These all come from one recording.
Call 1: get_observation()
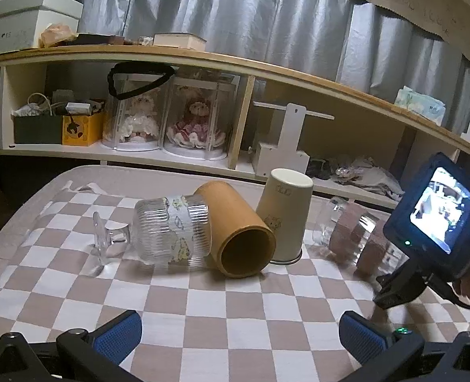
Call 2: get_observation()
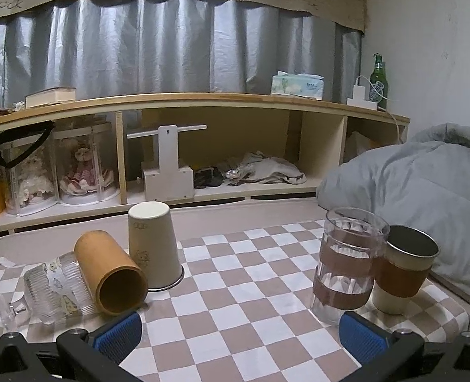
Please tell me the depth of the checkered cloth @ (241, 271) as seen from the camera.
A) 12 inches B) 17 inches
B
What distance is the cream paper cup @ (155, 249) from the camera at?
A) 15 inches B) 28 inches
A
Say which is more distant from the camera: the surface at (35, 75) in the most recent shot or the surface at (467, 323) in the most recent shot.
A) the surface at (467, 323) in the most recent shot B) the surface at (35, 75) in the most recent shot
B
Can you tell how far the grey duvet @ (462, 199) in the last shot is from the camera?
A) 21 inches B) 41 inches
A
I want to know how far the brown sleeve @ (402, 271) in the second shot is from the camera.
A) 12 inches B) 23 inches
A
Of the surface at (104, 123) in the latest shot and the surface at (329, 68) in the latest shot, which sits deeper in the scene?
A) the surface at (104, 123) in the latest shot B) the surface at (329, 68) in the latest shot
B
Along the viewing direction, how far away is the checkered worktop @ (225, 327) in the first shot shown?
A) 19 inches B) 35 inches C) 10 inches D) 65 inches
C
